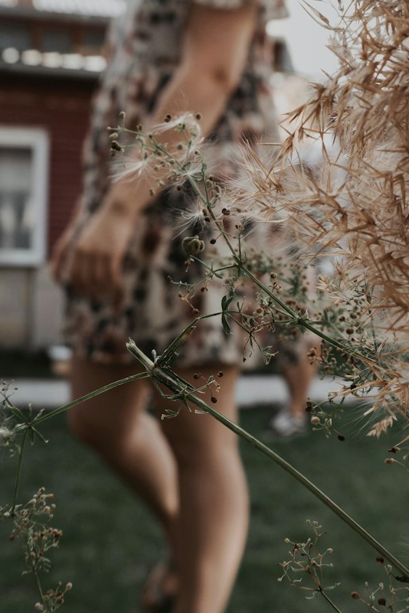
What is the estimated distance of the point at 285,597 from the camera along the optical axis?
2.71 metres

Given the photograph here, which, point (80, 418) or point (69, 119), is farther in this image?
point (69, 119)

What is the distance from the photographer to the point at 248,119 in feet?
6.08

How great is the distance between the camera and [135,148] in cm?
56

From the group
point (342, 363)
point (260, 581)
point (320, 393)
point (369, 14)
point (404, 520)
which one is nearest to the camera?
point (369, 14)

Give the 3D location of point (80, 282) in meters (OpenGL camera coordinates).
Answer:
(-0.26, 0.05, -1.60)

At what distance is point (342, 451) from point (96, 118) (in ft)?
11.1

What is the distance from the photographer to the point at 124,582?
2762 mm

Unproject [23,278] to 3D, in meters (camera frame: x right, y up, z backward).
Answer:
(-2.53, 0.39, -10.61)

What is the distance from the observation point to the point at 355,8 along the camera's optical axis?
430 mm

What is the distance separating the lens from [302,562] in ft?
1.85

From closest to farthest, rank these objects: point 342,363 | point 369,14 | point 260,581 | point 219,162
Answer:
1. point 369,14
2. point 342,363
3. point 219,162
4. point 260,581

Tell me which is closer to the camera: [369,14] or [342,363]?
[369,14]

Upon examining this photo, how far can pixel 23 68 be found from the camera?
34.0ft

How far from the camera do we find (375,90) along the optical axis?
419 mm

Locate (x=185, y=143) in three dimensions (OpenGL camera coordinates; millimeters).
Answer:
(-12, 102, -472)

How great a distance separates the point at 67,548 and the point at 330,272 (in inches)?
111

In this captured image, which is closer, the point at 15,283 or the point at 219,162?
the point at 219,162

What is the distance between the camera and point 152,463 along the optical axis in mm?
2191

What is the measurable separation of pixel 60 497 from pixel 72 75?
26.5ft

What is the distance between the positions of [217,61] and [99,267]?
0.51 m

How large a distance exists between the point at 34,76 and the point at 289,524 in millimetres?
8835

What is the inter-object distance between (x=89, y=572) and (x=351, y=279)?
2.62m
